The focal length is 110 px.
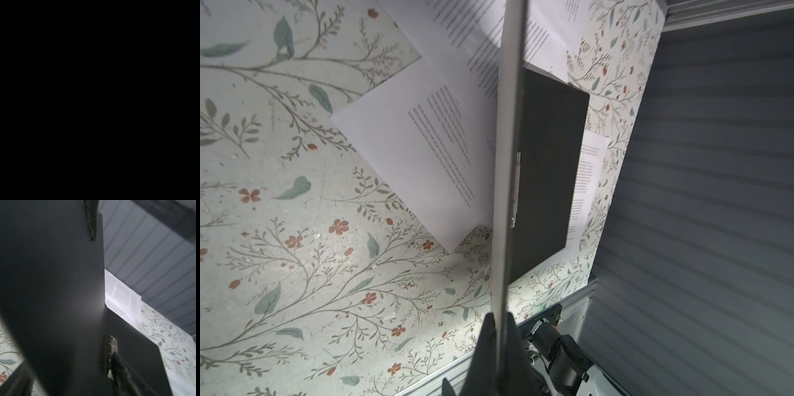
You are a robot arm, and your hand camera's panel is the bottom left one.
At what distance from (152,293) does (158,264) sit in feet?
0.485

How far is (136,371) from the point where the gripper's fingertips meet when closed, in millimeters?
283

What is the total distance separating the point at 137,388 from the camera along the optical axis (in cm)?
6.8

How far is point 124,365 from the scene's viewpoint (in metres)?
0.083

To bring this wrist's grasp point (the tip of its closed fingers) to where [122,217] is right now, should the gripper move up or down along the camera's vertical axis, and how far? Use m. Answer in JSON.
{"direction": "up", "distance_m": 0.366}

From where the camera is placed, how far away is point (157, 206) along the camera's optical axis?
17.73 inches

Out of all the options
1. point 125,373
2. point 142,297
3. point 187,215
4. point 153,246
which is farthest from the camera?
point 142,297

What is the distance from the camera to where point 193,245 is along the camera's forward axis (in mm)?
503

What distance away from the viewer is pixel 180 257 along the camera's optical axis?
0.533 m

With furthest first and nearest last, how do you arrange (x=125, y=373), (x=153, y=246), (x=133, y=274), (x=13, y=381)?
(x=133, y=274) → (x=153, y=246) → (x=125, y=373) → (x=13, y=381)

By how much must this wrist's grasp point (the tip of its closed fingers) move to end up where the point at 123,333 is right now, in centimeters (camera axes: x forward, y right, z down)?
(28.7, 9.7, 5.8)

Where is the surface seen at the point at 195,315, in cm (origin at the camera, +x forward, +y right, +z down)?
(66.1, 46.4, 7.8)

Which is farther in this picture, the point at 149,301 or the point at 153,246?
the point at 149,301

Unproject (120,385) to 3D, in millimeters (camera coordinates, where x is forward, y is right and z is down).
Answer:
(86, 15, 58)

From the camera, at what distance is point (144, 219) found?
481 mm

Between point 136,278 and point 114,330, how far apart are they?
0.351 metres

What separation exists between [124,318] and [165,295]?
0.315 m

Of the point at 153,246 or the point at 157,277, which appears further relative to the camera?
the point at 157,277

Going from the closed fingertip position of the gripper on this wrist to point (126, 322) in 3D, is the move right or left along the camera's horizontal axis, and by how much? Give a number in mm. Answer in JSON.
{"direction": "right", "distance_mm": 118}

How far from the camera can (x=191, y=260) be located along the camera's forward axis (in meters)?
0.534

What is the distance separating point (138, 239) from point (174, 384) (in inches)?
19.57

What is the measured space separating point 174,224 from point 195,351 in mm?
513

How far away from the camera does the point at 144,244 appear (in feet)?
1.741

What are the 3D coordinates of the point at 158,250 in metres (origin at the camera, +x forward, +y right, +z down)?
(0.534, 0.249, -0.191)

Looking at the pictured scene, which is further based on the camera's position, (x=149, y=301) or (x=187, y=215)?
(x=149, y=301)

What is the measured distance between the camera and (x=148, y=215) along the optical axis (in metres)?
0.471

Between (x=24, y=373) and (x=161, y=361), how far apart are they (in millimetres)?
447
